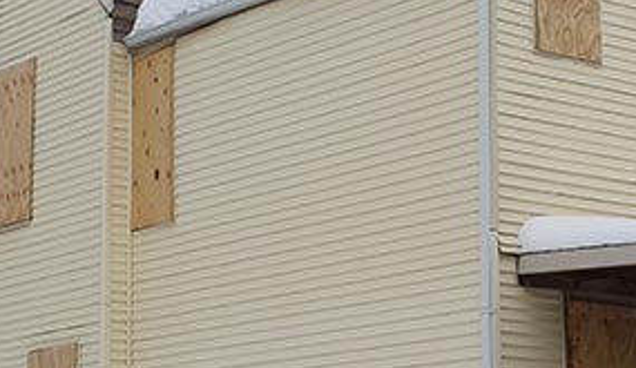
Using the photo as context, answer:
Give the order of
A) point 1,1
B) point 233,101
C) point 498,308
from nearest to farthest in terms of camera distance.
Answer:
point 498,308 → point 233,101 → point 1,1

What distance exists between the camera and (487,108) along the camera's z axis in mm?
16451

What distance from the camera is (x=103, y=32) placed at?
68.5 ft

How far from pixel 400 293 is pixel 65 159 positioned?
569cm

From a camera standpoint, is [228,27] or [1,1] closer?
[228,27]

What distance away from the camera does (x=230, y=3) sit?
19.3m

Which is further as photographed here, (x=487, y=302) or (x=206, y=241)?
(x=206, y=241)

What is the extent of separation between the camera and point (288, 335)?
18.2 metres

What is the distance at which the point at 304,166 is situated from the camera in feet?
60.1

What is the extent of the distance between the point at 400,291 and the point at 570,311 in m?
1.58

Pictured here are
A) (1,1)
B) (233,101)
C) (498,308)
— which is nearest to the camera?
(498,308)

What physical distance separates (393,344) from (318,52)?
10.4 feet

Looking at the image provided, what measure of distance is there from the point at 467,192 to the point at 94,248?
18.2 feet

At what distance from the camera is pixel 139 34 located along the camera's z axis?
2054 centimetres

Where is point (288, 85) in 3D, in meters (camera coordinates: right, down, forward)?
(-0.29, -0.98, 18.69)

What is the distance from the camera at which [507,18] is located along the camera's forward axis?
55.1 feet

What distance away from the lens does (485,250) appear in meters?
16.2

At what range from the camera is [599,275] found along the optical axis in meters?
16.7

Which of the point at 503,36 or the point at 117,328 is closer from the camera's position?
the point at 503,36

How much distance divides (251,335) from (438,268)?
8.97ft

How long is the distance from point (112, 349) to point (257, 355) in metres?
2.24

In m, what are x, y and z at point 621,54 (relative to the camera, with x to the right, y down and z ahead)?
(2.91, -1.24, 17.69)

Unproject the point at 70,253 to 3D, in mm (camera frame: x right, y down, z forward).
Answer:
(-2762, 774, 20962)
